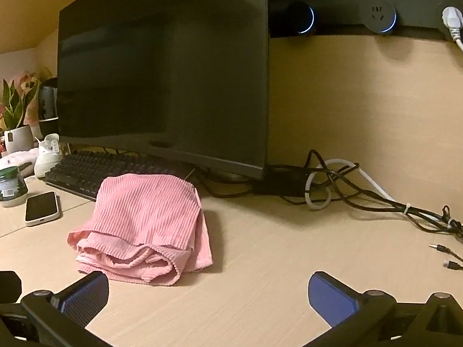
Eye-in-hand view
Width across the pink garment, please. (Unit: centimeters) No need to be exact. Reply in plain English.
17 centimetres, roughly.
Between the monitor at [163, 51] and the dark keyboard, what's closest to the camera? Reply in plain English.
The monitor is closest.
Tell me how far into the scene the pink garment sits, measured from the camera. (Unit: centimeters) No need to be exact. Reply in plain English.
The depth is 40 centimetres.
